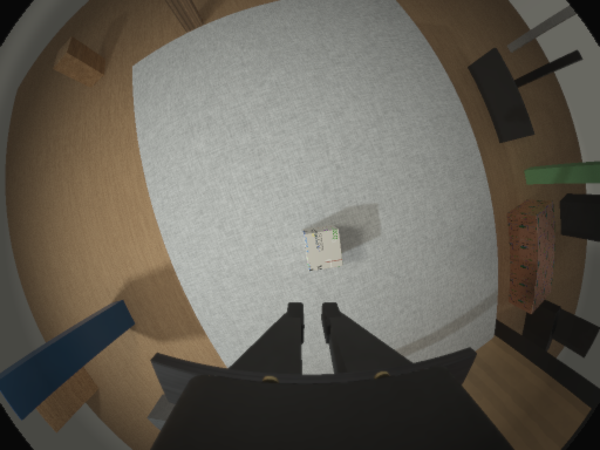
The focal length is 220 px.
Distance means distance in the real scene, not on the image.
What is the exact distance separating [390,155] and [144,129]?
67.4 cm

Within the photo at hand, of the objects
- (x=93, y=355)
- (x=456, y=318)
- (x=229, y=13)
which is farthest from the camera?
(x=229, y=13)

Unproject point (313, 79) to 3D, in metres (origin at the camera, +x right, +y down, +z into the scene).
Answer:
(0.034, -0.368, 0.461)

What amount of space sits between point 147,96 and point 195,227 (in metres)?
0.44

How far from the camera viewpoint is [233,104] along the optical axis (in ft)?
1.53

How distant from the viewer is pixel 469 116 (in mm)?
1078

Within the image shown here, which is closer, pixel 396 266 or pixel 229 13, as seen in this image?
pixel 396 266

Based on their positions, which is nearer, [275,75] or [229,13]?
[275,75]

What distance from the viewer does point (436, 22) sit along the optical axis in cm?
98.4

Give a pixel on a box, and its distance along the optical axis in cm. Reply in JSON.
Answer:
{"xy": [322, 247], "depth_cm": 42.0}

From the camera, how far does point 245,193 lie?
0.49 metres

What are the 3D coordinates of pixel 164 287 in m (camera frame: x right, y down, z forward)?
(-0.873, 0.404, 1.170)

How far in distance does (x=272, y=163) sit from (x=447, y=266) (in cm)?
55.1

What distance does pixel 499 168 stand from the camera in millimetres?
1116

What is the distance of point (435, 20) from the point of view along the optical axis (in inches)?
38.60

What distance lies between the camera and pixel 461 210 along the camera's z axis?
1.637 feet

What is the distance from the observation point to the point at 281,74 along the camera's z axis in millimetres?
459

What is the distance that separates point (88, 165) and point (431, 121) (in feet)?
6.94
